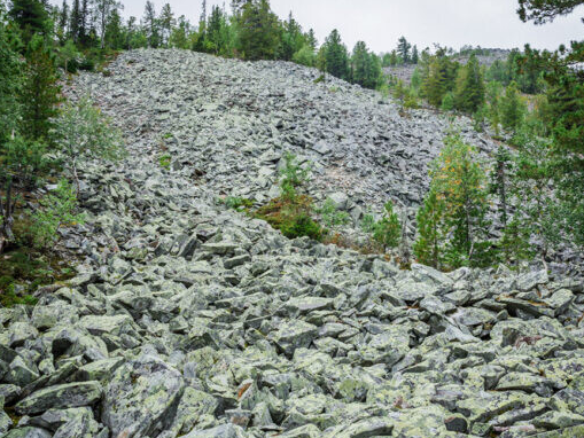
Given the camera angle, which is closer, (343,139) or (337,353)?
(337,353)

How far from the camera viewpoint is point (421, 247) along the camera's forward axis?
2055 centimetres

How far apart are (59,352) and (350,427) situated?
5664 mm

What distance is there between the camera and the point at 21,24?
192ft

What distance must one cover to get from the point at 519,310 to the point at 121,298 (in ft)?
36.9

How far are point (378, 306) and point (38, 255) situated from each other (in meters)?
12.1

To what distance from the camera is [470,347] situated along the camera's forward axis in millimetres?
8390

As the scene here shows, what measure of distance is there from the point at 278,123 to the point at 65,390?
3772 centimetres

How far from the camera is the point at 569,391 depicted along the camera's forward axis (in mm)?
6005

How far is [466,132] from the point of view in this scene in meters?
56.1

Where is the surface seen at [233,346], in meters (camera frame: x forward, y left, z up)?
(9.63, 1.41, -3.13)

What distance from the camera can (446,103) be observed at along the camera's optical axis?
68.5 metres

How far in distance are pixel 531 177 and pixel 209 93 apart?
4117 centimetres

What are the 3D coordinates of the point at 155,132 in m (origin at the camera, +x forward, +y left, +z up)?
(39.75, 13.68, 8.80)

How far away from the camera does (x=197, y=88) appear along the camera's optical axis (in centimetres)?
5024

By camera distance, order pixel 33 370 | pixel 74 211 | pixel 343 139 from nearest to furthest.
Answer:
1. pixel 33 370
2. pixel 74 211
3. pixel 343 139

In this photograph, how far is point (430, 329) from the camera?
33.2 ft

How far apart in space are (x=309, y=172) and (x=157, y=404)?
27.3m

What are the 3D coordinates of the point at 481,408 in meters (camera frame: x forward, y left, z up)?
(5.90, -2.98, -2.98)

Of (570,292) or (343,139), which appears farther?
(343,139)

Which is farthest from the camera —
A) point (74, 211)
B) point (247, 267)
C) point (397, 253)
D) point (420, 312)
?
point (397, 253)

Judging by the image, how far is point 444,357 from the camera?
27.3 ft

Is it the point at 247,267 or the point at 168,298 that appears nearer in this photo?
the point at 168,298
